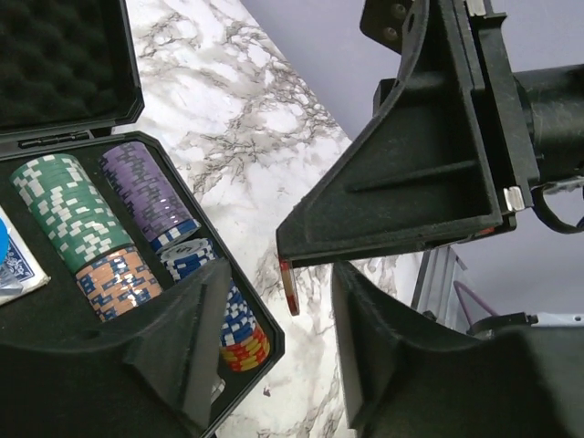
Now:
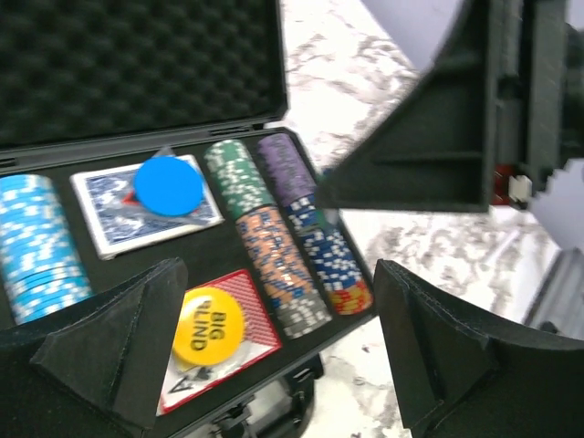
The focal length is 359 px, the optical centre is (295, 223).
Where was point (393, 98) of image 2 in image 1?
[268, 92]
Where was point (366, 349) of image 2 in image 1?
[267, 393]
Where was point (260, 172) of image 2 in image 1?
[106, 200]
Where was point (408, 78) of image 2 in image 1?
[282, 70]
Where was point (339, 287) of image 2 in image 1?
[232, 342]
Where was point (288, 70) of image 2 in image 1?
[141, 55]
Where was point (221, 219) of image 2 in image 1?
[45, 278]
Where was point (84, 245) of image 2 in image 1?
out of view
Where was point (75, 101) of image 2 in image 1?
out of view
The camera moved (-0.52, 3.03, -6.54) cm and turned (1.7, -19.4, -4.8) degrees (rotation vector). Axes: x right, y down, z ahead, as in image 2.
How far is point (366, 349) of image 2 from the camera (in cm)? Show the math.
In image 1: (267, 393)
Lens distortion: small
Corrected for the turn = (267, 393) rotated by (-1.7, 19.4, 4.8) degrees = (376, 413)
Shift in y = 413 − 349 = 64 px
Pixels from centre = 413 − 223 = 190 px
Depth = (focal length × move down − pixels from centre × move ahead) / shift = (359 × 3.03 − 190 × (-6.54)) / 64 = (1087.77 − (-1242.6)) / 64 = 2330.37 / 64 = 36.4 cm
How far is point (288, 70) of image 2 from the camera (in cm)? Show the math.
In image 1: (141, 55)
Lens distortion: small
Corrected for the turn = (141, 55) rotated by (-1.7, 19.4, 4.8) degrees = (285, 73)
Shift in x = 285 − 288 = -3 px, too small to triangulate
Estimated depth ≈ 49.3 cm
